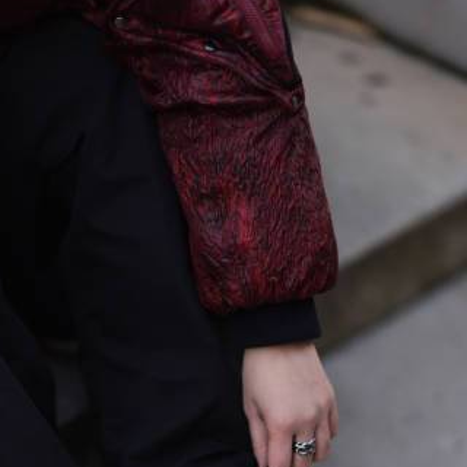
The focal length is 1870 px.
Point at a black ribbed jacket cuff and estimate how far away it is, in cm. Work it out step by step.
Location: (272, 324)
Endpoints: (222, 330), (317, 318)
Apparent size = √((317 - 222)² + (330 - 318)²) = 96 px
Actual size ≈ 8.2 cm
Distance from the camera = focal length × actual size / apparent size = 1870 × 8.2 / 96 = 159.7 cm
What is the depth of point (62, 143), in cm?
161.5
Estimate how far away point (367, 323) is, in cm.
212.0
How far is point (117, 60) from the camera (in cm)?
161.2
